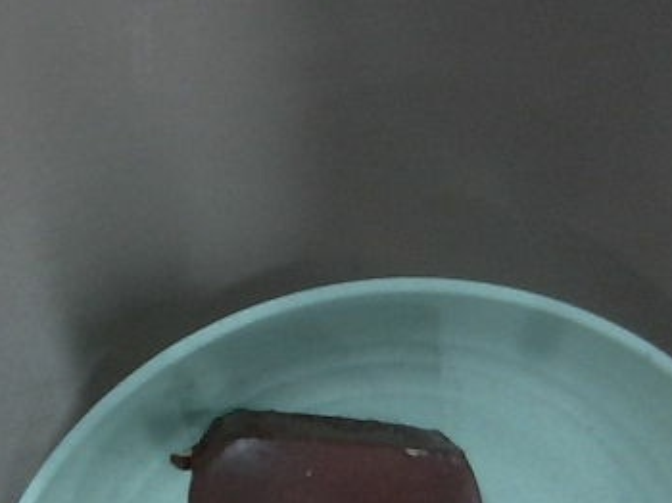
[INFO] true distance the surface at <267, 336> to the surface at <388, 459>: 0.038 meters
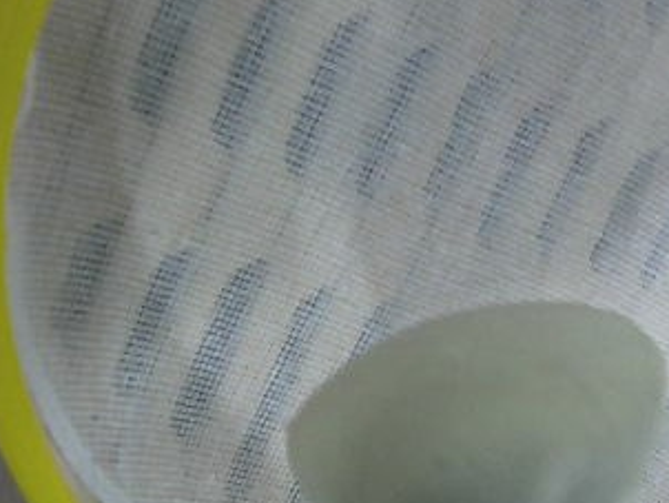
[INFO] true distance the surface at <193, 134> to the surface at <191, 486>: 0.069 meters
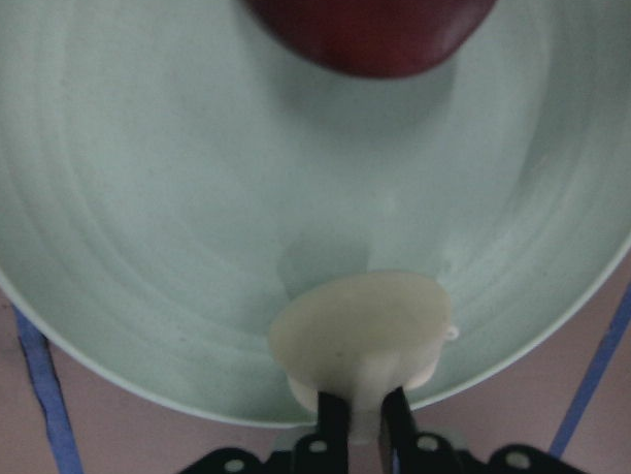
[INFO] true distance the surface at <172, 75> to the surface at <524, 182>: 0.117 meters
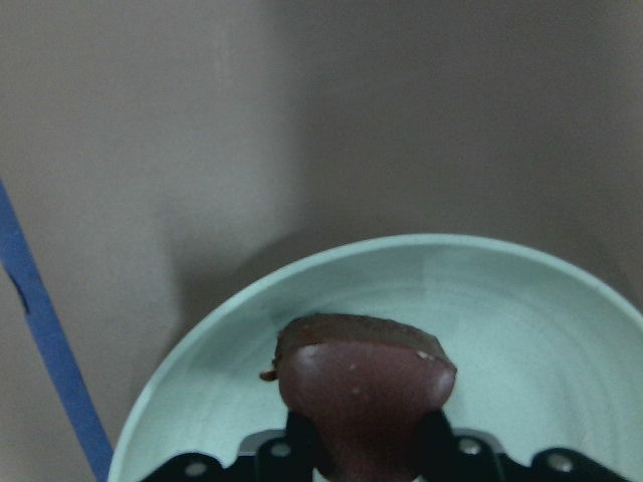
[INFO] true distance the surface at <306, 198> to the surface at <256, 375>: 0.063 meters
